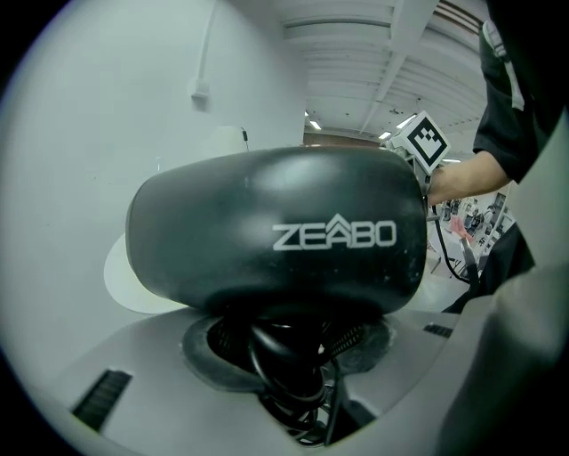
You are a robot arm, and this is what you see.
What depth would a depth sensor at the camera report for point 188,204? Measure in meters. Number only. -> 0.051
Does the gap between the lens and point 293,167 exceed 0.095 m? (yes/no) -> no
Is distance camera to point 194,134 smaller than 0.99 m? (yes/no) -> yes
Estimate the extra distance from the camera to point 245,136 compared with point 327,253. Measure in meters. Number only. -> 0.643
What is the distance between the camera and point 350,220? Measure in meters. Number only. -> 0.044
